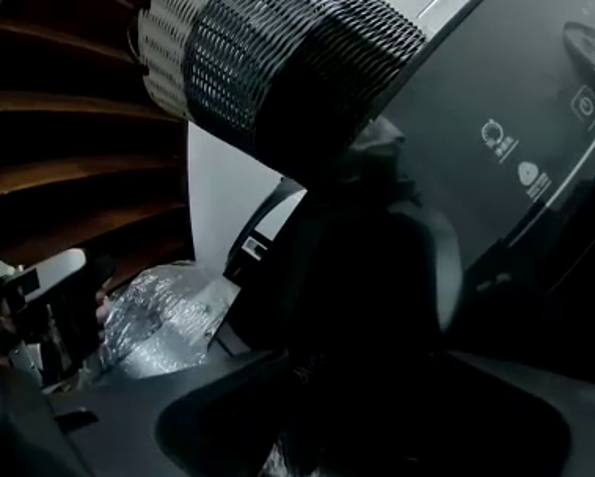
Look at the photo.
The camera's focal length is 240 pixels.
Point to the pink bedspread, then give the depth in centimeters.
I don't see any pink bedspread in this image.
